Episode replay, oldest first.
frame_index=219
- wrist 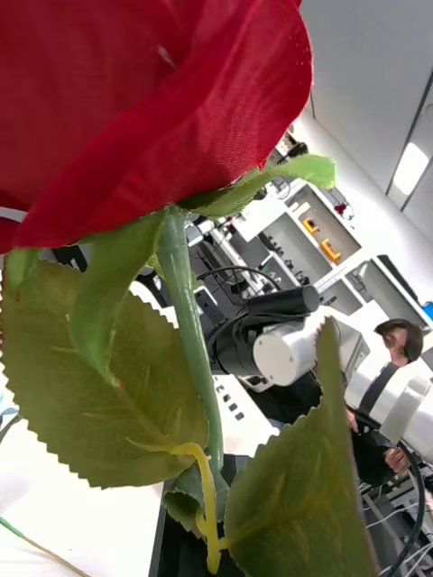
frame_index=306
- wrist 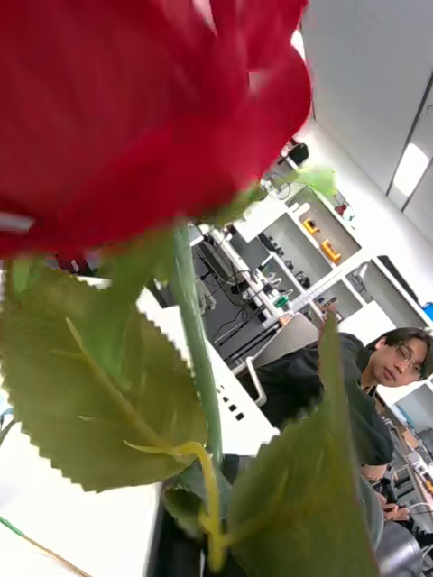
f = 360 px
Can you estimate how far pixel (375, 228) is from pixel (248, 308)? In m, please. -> Just about 2.13 metres.
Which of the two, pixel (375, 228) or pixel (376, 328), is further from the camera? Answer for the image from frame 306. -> Pixel (375, 228) is farther.
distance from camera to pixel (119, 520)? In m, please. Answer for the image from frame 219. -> Approximately 0.46 metres.
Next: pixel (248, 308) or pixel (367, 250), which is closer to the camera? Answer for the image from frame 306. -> Pixel (248, 308) is closest.
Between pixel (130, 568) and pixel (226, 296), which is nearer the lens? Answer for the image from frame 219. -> The nearer one is pixel (130, 568).
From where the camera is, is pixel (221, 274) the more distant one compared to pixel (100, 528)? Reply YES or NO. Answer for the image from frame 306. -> YES
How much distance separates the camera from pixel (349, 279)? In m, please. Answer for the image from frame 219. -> I'd estimate 4.79 metres.
